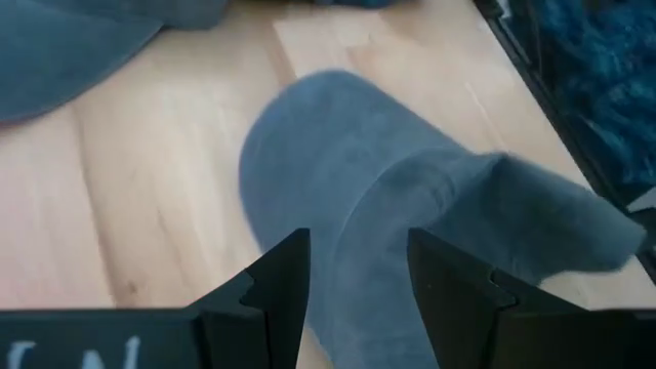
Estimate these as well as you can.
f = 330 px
Operator question: how far should I jog the arm left/right and up/down to center on the grey hat at <69, 39>? Tell me briefly.
Approximately 16.0 cm left and 7.1 cm up.
How much approach distance remains between the fingertips and the grey hat at <69, 39>? Tell me briefly.
Still 10.7 cm.
